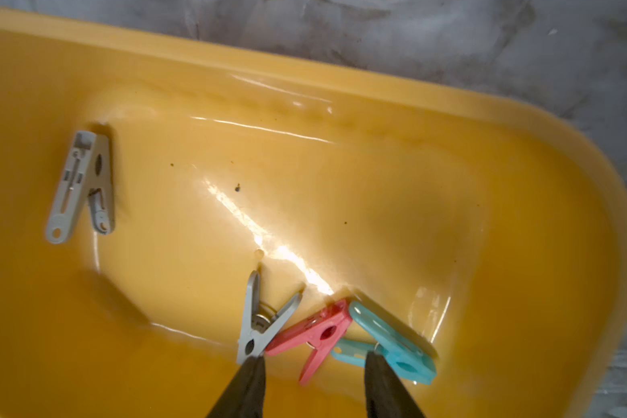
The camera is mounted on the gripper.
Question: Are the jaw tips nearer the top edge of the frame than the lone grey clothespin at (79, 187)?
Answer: no

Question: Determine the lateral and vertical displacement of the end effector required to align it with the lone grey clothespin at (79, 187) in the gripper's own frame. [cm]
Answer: left 12.3 centimeters; up 3.8 centimeters

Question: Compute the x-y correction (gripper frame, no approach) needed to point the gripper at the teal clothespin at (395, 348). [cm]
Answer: right 4.1 centimeters; down 3.4 centimeters

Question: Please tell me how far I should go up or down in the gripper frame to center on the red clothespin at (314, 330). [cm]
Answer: down 3.0 centimeters

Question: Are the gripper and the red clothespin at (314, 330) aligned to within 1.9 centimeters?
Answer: no

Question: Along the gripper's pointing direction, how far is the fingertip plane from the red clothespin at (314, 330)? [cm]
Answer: approximately 4.3 centimeters

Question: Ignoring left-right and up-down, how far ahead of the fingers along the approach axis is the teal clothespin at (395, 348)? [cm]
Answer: approximately 3.7 centimeters

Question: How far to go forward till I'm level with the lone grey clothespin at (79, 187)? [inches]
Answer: approximately 2.6 inches

